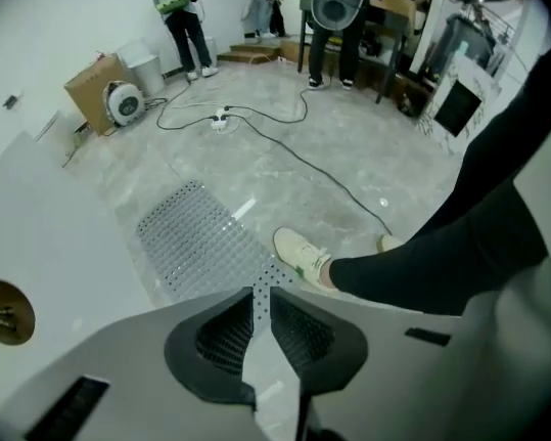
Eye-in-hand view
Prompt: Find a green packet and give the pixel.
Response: No green packet in view, so I can't say.

